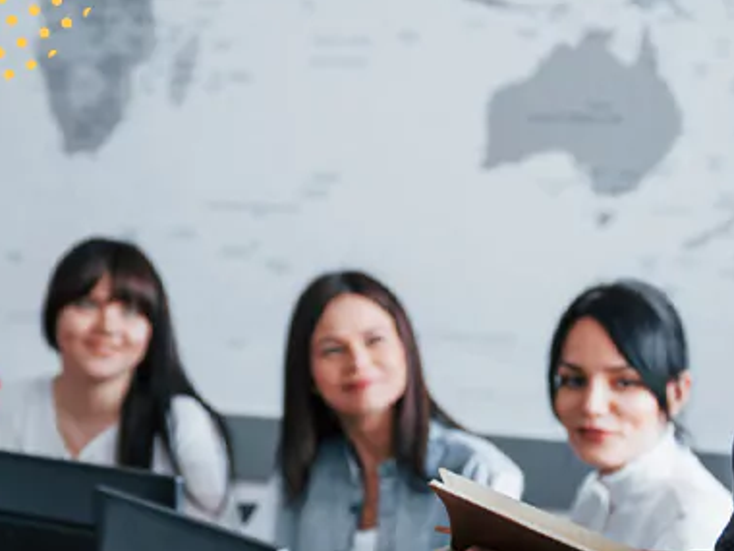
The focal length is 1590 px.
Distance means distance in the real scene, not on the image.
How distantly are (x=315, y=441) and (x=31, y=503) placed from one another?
0.65 metres

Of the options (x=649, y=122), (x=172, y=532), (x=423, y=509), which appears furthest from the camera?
(x=649, y=122)

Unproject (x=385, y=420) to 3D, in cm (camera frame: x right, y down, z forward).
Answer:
(3, 27, 291)

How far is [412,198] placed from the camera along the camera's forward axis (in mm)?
3835

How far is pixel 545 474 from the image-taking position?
373cm

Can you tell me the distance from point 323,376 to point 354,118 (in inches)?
45.1

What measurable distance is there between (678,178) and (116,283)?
4.22 ft

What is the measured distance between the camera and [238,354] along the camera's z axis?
4.06 meters

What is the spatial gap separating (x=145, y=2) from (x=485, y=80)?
928 millimetres

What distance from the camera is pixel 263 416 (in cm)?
404

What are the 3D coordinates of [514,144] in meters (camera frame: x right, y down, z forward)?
(0.35, -0.31, 3.73)

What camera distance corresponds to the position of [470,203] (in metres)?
3.78

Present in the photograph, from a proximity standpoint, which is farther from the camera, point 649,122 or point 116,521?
point 649,122

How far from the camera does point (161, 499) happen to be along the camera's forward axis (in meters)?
2.28

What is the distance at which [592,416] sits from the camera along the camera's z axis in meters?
2.60

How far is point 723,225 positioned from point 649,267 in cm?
20

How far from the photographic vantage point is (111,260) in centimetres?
322

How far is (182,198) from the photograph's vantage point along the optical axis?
13.4ft

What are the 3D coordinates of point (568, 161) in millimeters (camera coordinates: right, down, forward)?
(469, -265, 3679)

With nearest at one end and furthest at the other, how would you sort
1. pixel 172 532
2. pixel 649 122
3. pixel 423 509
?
pixel 172 532, pixel 423 509, pixel 649 122

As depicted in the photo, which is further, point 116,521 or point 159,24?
point 159,24

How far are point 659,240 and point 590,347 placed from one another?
41.9 inches

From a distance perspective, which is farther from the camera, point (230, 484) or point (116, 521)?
point (230, 484)
